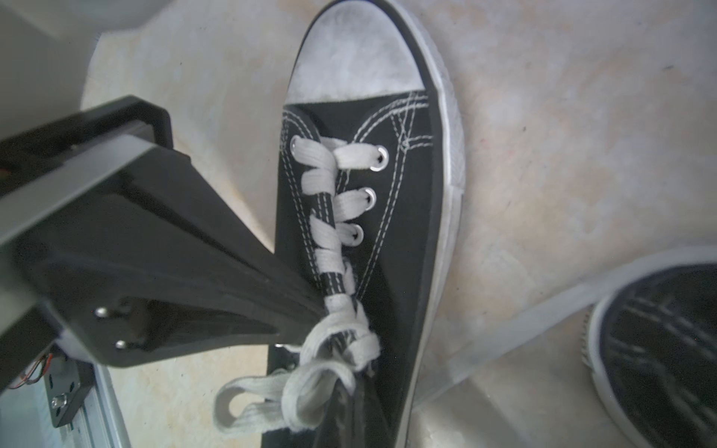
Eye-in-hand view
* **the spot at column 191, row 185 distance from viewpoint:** 77 millimetres
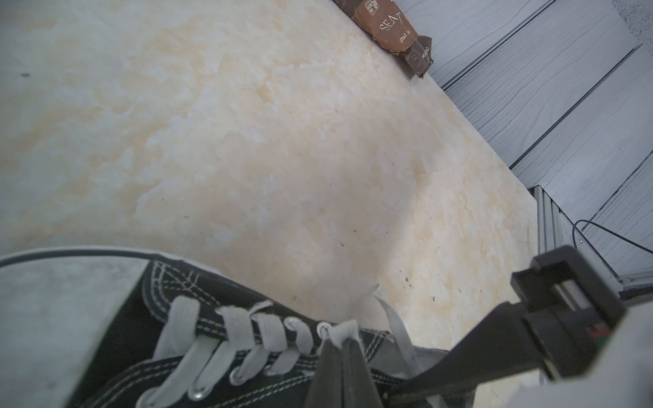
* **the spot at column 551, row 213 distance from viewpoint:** 472 millimetres
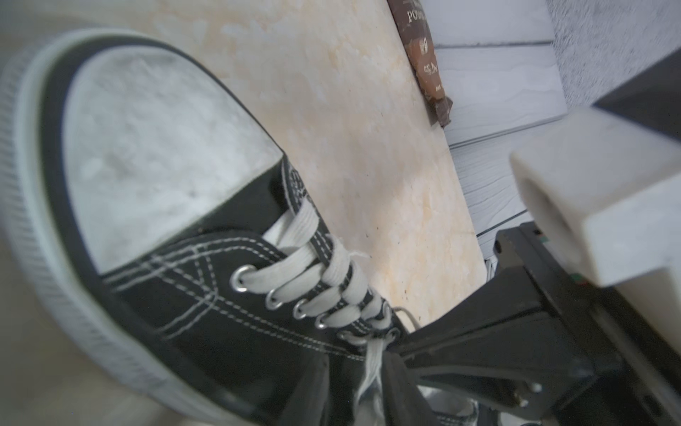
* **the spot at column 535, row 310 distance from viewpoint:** 99 millimetres
